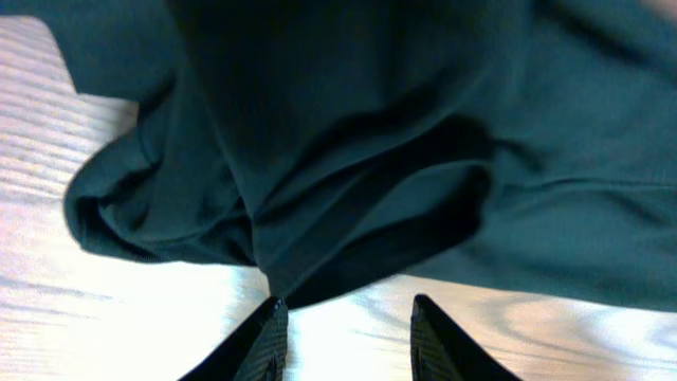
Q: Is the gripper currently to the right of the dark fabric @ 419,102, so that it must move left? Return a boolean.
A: false
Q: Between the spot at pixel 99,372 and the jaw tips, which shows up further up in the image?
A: the jaw tips
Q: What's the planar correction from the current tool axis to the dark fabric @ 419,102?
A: right: 3.2 cm, up: 4.4 cm
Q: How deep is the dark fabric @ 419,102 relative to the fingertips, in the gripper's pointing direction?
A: 6.8 cm
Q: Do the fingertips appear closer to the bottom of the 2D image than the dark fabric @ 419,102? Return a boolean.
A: true
